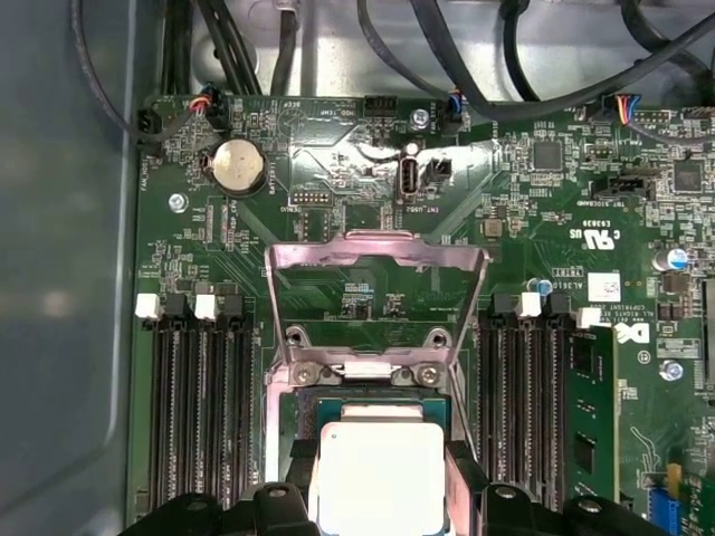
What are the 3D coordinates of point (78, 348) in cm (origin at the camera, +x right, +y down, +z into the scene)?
(-8.9, 2.5, 14.1)

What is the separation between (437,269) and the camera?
0.571 ft

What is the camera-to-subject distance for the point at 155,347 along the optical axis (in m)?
0.166

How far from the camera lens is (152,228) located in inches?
6.78

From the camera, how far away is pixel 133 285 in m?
0.171

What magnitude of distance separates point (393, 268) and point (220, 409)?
8.5 centimetres

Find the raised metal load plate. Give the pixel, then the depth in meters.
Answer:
(378, 251), 0.173 meters

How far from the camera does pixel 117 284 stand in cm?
16.4

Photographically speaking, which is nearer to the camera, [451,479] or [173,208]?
[451,479]

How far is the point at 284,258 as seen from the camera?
169mm

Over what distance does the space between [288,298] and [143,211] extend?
0.218ft

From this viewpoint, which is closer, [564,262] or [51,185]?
[51,185]

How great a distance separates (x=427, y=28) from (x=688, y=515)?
0.186 meters

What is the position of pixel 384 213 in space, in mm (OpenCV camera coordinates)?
(12, -23, 175)

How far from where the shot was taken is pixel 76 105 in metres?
0.138

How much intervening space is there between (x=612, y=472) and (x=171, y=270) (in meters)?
0.169

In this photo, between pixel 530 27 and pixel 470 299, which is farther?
pixel 530 27

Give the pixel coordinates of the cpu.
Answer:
(380, 462)

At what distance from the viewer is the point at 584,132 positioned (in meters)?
0.179
